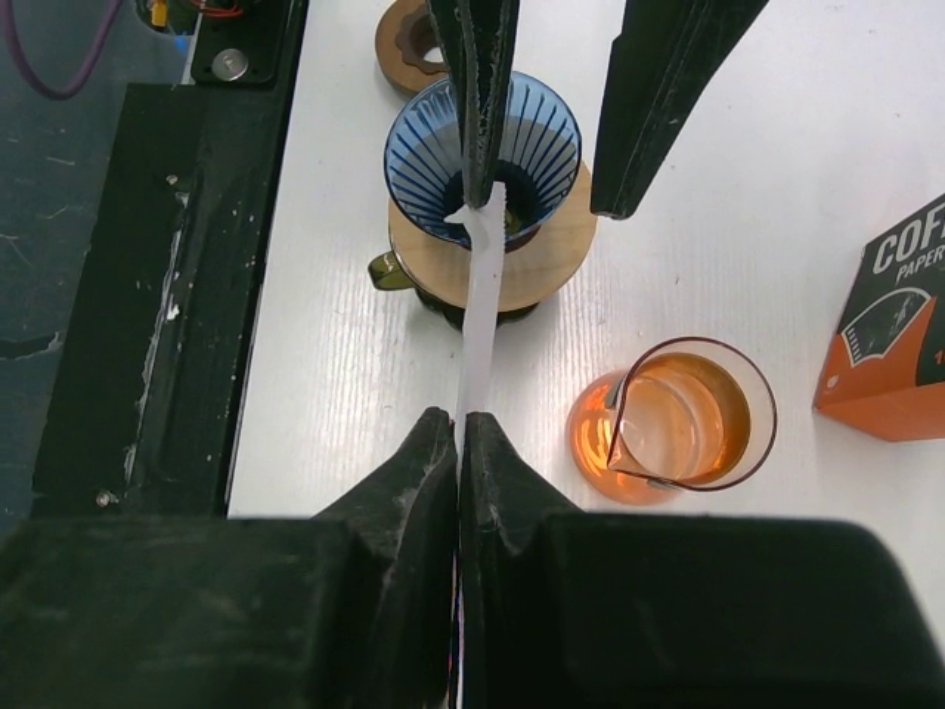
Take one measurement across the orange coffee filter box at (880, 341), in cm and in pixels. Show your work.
Actual span: about 13.9 cm
Edges: (880, 235), (880, 437)
Span in pixels = 437 - 235 = 202 px
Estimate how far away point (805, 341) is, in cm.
40.0
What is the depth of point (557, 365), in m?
0.403
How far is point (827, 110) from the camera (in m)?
0.441
